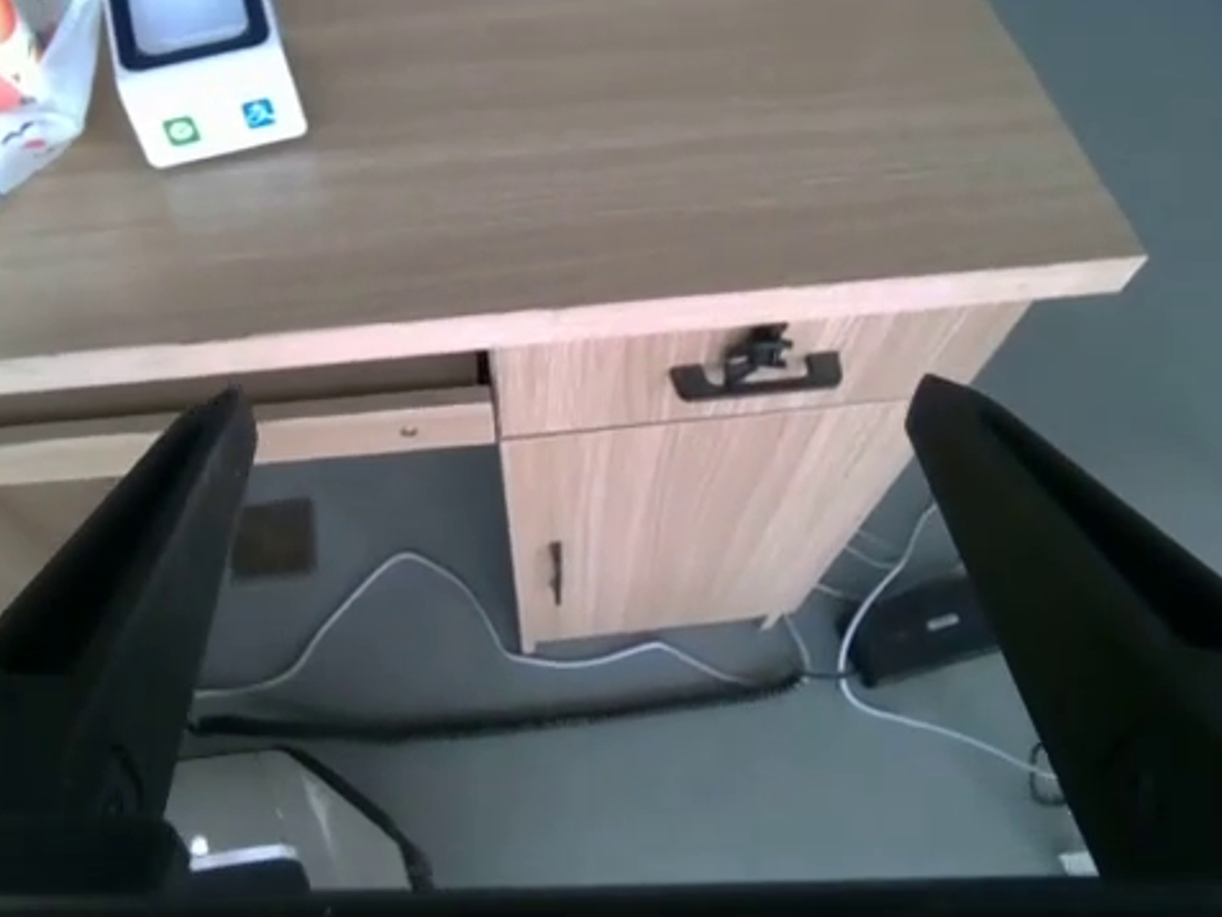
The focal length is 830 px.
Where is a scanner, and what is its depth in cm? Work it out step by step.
Position in the image: (208, 73)
Edge pixels: (119, 86), (281, 50)
Apparent size = √((281 − 119)² + (86 − 50)²) = 166 px
Real size ≈ 8.9 cm
Depth = focal length × real size / apparent size = 830 × 8.9 / 166 = 44.5 cm
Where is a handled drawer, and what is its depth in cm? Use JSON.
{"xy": [754, 367], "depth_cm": 50.1}
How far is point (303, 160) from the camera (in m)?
0.495
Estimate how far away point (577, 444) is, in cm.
57.6
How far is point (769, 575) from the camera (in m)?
0.862
